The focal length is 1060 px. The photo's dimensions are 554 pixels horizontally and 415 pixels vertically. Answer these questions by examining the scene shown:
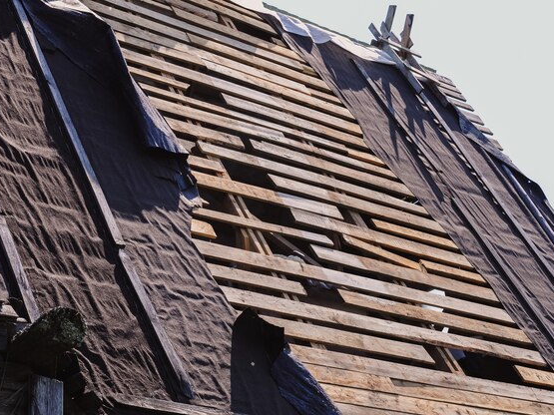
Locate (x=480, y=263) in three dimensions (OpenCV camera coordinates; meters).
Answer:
(1.70, 0.47, 8.88)

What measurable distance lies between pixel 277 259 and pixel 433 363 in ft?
4.28

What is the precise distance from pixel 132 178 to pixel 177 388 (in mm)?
1667

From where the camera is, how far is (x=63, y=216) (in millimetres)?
5693

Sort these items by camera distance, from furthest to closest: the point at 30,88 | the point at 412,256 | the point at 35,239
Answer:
the point at 412,256 > the point at 30,88 > the point at 35,239

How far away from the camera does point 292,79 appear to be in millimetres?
9665

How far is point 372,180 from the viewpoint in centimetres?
888

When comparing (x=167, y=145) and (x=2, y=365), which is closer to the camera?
(x=2, y=365)

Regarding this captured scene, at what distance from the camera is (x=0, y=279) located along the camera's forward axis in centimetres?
500

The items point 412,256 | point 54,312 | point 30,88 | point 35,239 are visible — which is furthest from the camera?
point 412,256

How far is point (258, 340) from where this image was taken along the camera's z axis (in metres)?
6.00

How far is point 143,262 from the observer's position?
19.5 ft

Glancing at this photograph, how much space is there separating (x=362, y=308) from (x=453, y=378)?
772 millimetres

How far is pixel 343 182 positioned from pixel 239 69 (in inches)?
55.6

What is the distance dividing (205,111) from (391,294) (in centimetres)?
200

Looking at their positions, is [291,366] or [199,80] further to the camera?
[199,80]

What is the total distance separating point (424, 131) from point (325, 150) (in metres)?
2.00

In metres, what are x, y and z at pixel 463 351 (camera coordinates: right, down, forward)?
(1.40, 1.08, 7.98)

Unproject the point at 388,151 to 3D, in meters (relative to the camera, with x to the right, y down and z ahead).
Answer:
(1.01, -0.51, 9.60)

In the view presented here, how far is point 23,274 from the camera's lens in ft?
16.7

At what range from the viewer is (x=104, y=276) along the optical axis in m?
5.56

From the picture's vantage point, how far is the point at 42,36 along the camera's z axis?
707 cm

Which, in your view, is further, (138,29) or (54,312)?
(138,29)
